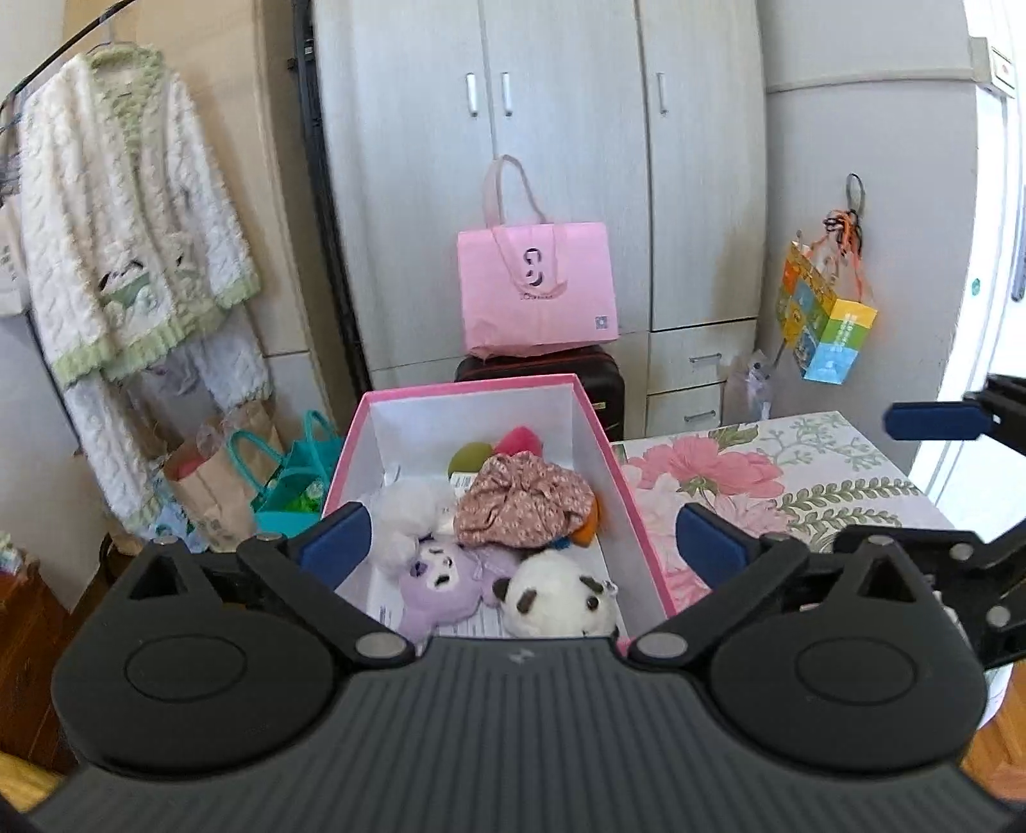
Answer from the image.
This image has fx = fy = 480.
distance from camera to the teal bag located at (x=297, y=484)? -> roughly 1.036 m
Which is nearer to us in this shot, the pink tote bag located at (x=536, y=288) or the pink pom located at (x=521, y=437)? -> the pink pom
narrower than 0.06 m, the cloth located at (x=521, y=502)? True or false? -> false
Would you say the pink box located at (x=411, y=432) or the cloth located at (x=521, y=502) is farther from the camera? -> the pink box
